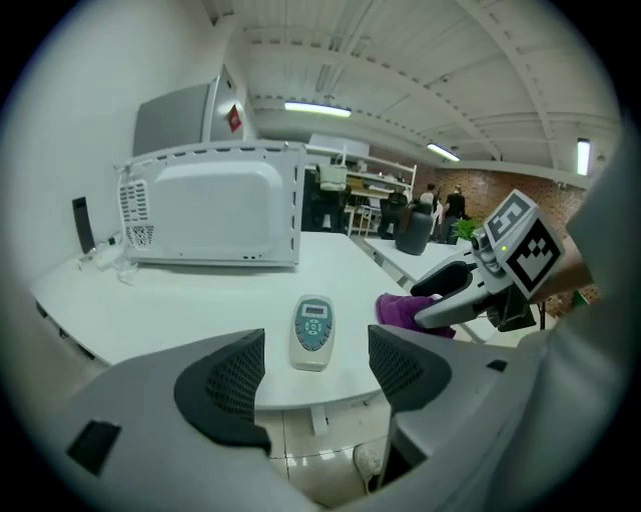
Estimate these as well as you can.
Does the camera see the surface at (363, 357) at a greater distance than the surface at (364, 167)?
No
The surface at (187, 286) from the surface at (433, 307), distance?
411 mm
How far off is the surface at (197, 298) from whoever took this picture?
224 mm
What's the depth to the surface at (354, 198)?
3522 mm
